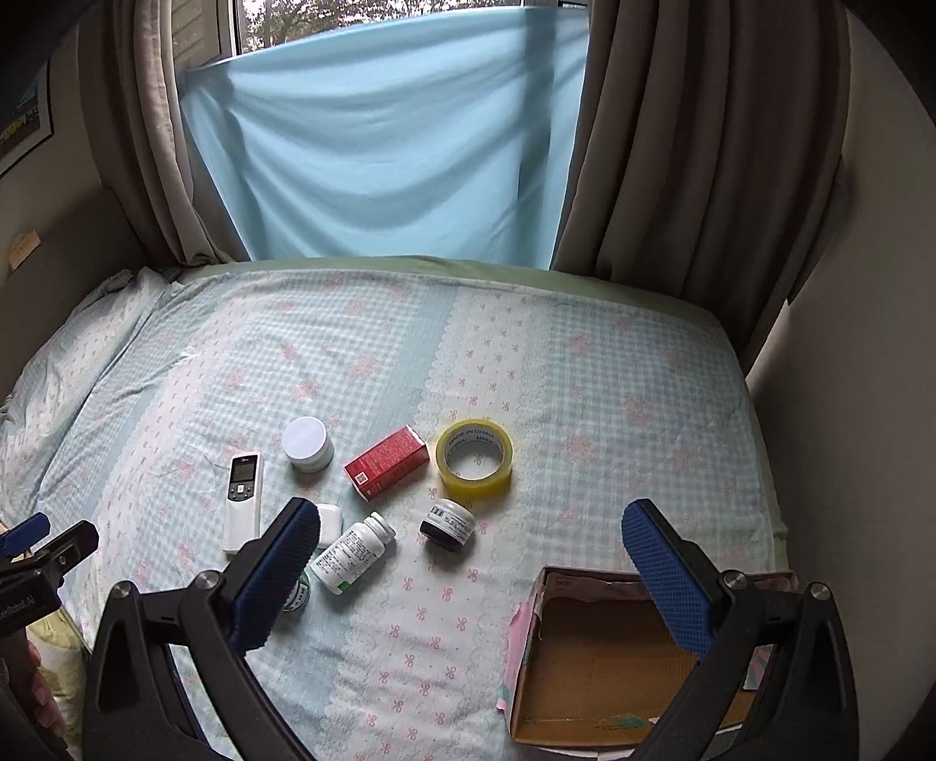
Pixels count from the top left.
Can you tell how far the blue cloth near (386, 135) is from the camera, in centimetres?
Approx. 73.6 cm.

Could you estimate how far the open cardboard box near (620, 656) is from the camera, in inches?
Approx. 12.0 in.

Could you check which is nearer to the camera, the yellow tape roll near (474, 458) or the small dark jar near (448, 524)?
The small dark jar.

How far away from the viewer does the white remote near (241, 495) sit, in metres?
Approx. 0.427 m.

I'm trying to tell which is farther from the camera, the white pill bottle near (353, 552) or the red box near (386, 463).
The red box.

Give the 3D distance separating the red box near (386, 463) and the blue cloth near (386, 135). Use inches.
Approx. 32.9 in.

